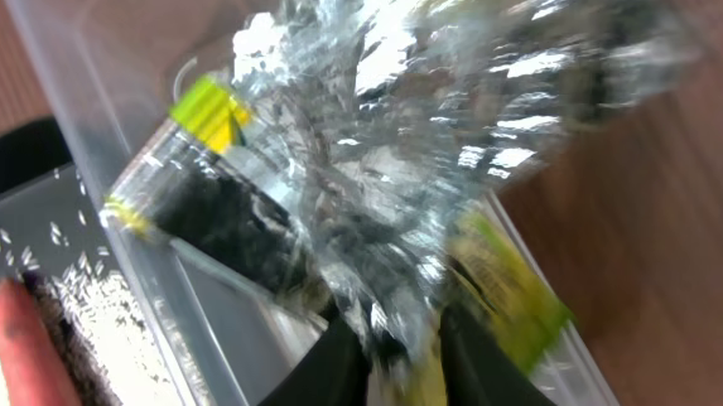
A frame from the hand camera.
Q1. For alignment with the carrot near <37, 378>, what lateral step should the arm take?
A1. left: 18.6 centimeters

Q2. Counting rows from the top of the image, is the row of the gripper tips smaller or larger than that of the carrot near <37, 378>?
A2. smaller

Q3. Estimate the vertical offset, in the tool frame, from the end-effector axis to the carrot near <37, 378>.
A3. down: 11.1 centimeters

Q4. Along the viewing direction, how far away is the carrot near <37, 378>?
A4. 20.8 centimeters

